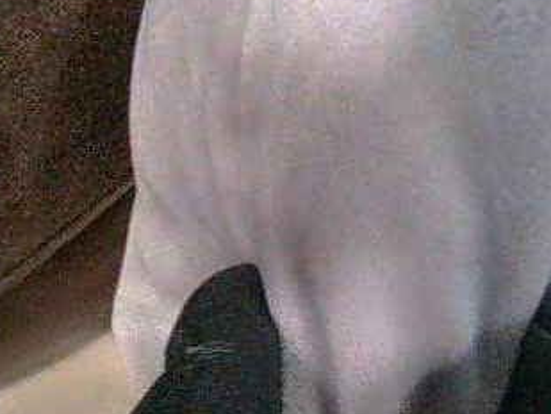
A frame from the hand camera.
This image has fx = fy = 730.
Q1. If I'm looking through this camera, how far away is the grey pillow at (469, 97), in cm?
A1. 7 cm

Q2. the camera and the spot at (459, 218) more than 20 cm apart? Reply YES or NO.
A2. NO

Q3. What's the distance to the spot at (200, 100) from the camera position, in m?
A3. 0.09 m

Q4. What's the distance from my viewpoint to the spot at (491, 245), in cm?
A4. 7 cm

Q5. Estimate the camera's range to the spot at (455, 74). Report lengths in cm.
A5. 7 cm

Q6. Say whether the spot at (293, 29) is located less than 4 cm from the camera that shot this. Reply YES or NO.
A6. NO

